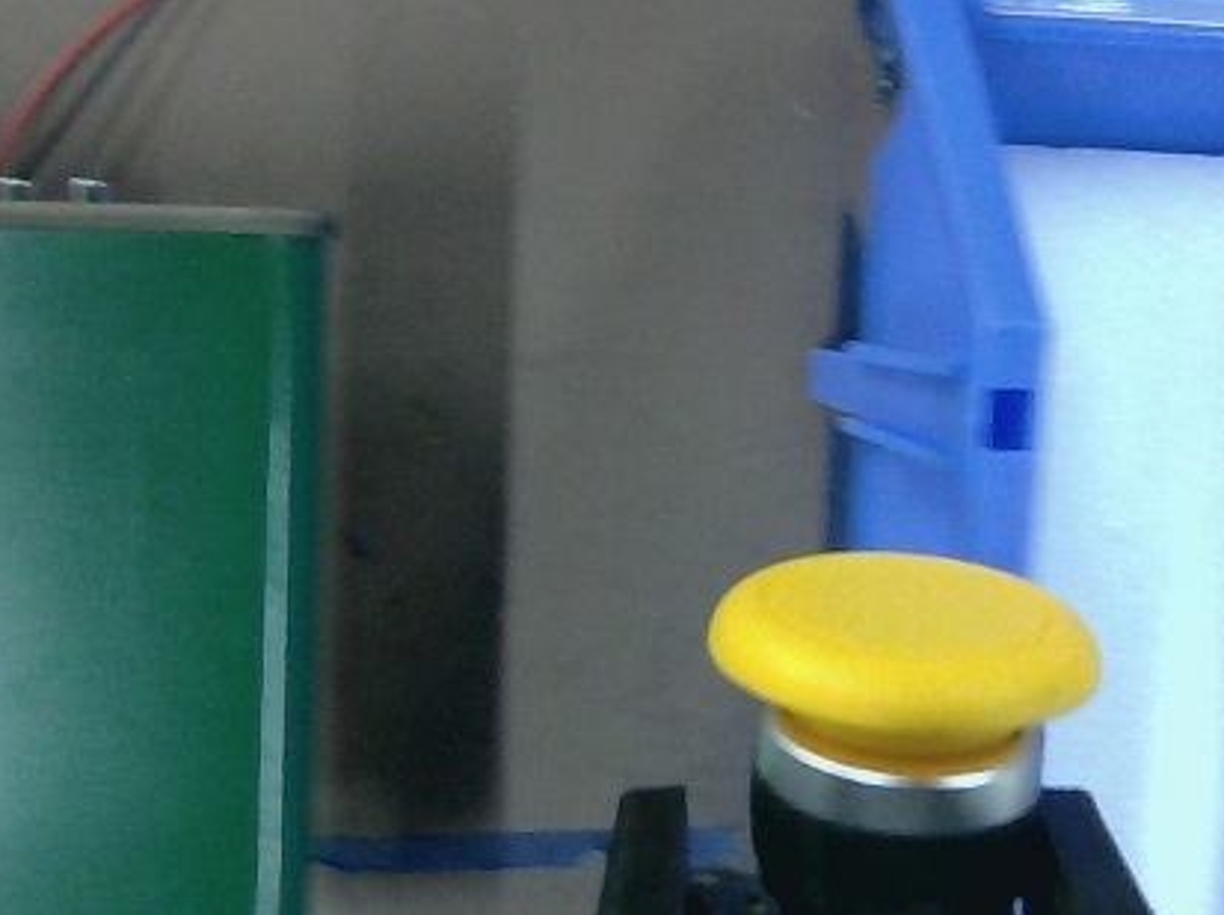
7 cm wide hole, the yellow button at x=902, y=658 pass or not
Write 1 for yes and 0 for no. 1
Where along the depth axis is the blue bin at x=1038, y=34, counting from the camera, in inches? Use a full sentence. The blue bin at x=1038, y=34 sits 11.9 in from the camera.
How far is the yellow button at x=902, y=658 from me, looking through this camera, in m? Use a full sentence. The depth of the yellow button at x=902, y=658 is 0.138 m.
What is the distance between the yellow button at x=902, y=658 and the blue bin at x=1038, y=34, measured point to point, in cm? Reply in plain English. Straight-line distance, the yellow button at x=902, y=658 to the blue bin at x=1038, y=34: 20.0 cm.
